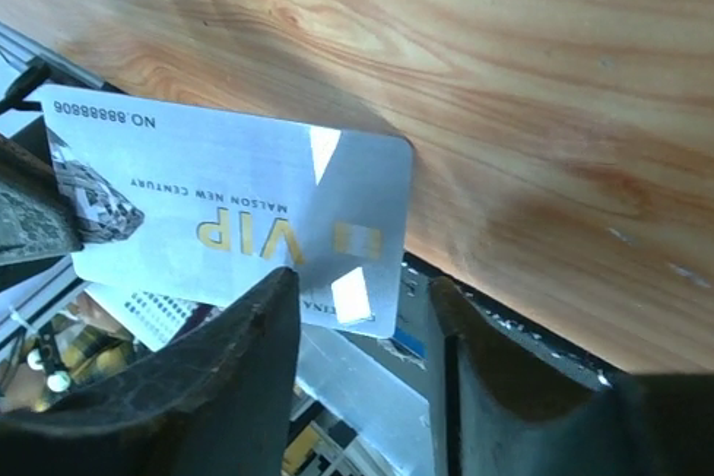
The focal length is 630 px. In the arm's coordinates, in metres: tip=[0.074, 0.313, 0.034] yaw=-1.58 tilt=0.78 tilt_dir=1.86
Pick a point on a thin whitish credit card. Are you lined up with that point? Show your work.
Thin whitish credit card: at (218, 194)
Spot straight below the gripper: (361, 277)
Error right in the image ~ -0.034 m
Error up in the image ~ 0.014 m
Image right, in the arm's axes = (cos(yaw), sin(yaw)) = (cos(-1.58), sin(-1.58)) = (-0.009, -1.000)
Image up, in the arm's axes = (-sin(yaw), cos(yaw)) = (1.000, -0.009)
Move = error right * image right + error up * image up = -0.034 * (-0.009, -1.000) + 0.014 * (1.000, -0.009) = (0.014, 0.034) m
Target = tip + move = (0.074, 0.313) + (0.014, 0.034) = (0.088, 0.347) m
Length of the move = sqrt(0.014**2 + 0.034**2) = 0.037 m
Lined up (within 0.02 m)? 0.037 >= 0.02, so no
